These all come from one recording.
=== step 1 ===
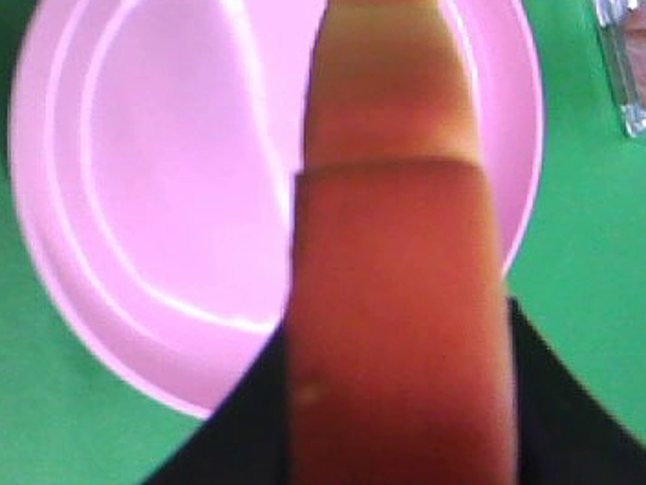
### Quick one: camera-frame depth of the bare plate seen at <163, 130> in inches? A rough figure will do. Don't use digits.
thirteen inches

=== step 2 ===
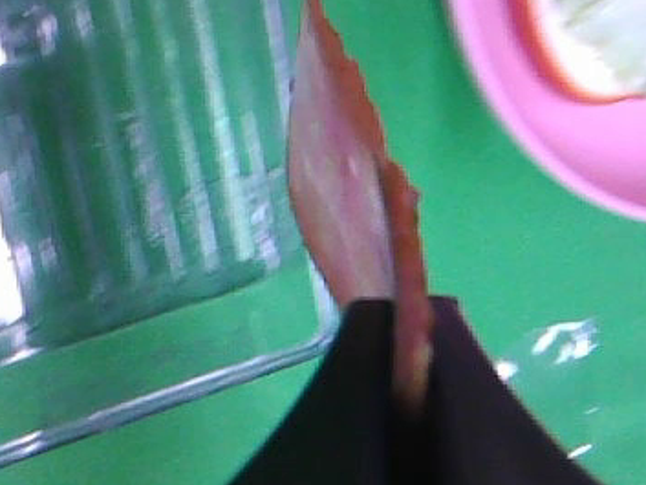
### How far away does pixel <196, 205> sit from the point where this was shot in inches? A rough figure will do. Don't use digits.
eleven inches

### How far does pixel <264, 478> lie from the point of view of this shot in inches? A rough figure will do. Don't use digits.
three inches

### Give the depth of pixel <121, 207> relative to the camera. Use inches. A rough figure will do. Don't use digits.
eleven inches

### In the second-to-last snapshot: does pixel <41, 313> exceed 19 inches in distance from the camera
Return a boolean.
false

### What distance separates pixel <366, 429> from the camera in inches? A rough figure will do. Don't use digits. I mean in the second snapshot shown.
three inches

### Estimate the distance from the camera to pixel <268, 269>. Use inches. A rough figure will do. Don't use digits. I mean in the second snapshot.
twelve inches

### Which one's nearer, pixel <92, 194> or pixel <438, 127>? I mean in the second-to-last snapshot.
pixel <438, 127>

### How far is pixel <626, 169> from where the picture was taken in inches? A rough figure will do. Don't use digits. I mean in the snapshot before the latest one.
seventeen inches

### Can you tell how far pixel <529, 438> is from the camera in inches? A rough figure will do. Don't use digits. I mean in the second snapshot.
three inches

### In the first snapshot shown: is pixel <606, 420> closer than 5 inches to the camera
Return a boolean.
true

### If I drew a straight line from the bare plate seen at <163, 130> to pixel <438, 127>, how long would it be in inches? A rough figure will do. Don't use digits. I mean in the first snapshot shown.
ten inches

